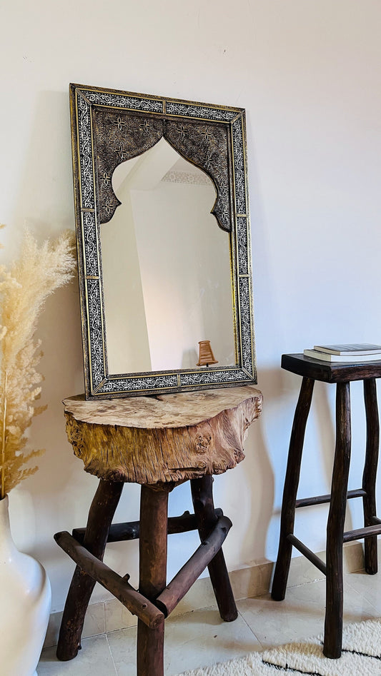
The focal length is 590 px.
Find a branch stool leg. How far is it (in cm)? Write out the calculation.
Pixel: (338, 524)
Edges: (332, 657), (344, 382)
Span in pixels = sqrt((344 - 332)^2 + (657 - 382)^2) = 275 px
True span: about 65.0 cm
Depth = focal length * true span / span in pixels = 590 * 65.0 / 275 = 139.5 cm
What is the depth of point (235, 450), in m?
1.154
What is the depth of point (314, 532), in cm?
169.5
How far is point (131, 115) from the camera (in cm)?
137.8
